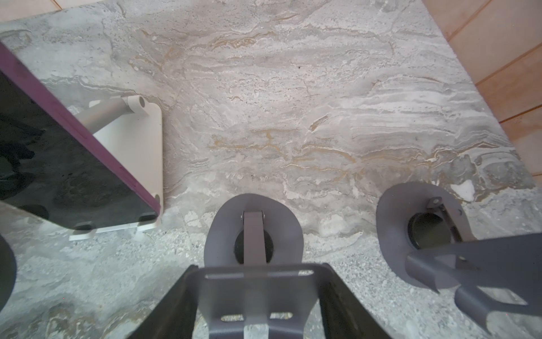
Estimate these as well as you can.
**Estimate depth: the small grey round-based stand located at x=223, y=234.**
165 mm.

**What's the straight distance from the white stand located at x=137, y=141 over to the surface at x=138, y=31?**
136 mm.

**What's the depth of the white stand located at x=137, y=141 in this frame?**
176 mm.

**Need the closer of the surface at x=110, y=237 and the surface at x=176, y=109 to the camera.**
The surface at x=110, y=237.

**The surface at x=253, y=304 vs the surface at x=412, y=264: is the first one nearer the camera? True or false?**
True.

